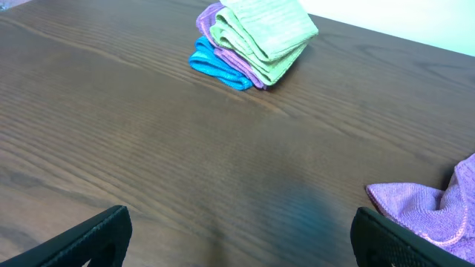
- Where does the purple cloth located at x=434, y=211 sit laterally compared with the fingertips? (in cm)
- Right 16.8cm
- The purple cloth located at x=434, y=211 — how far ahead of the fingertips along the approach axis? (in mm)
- 84mm
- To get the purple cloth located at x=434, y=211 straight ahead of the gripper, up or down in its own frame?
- Down
